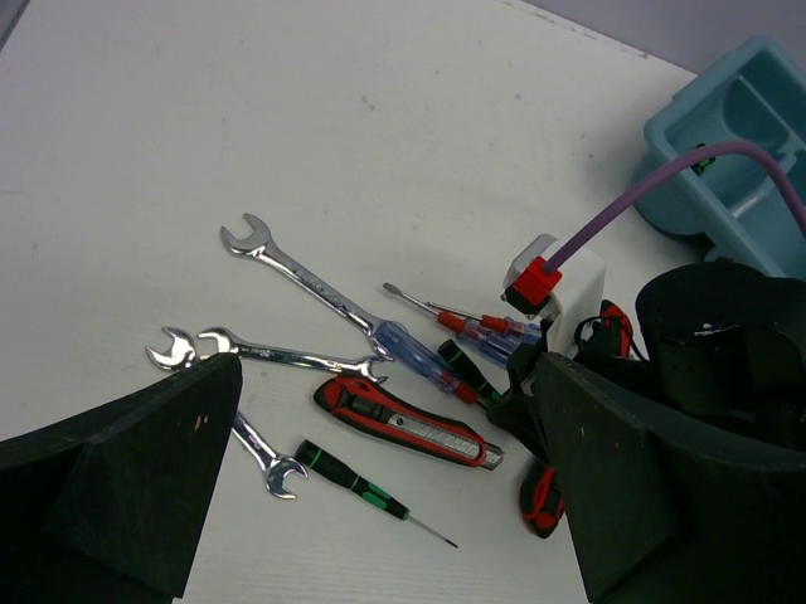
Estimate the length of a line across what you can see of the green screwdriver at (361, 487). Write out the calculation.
Physical span ≈ 14.5 cm
Endpoints: (298, 447), (454, 546)
Apparent span = sqrt((454 - 298)^2 + (546 - 447)^2) = 185 px
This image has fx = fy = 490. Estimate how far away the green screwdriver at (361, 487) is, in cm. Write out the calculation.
Distance from the camera = focal length * physical span / apparent span = 490 * 14.5 / 185 = 38.4 cm
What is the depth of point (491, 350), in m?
0.437
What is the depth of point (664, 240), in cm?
55.6
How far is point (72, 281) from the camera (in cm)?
35.8
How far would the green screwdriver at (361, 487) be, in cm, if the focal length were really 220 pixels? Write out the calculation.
Distance from the camera = focal length * physical span / apparent span = 220 * 14.5 / 185 = 17.2 cm
